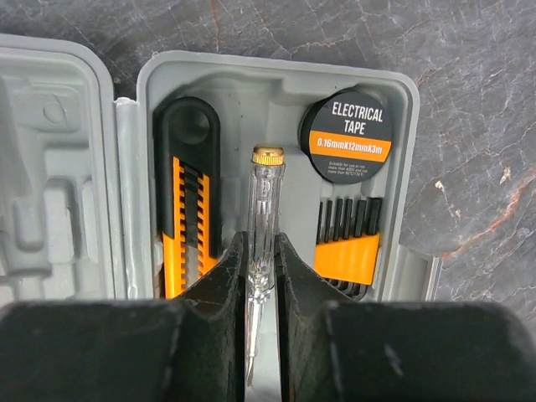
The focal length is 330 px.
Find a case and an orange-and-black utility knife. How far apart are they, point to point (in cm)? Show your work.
Case: pixel (80, 239), depth ≈ 13.7 cm
Orange-and-black utility knife: pixel (187, 121), depth ≈ 13.0 cm
Difference across the image ≈ 6.7 cm
Depth difference = 13.7 - 13.0 = 0.7 cm
Total distance = √(difference across the image² + depth difference²) = √(6.7² + 0.7²) = 6.7 cm
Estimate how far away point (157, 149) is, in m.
0.132
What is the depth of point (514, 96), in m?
0.188
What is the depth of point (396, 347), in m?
0.032
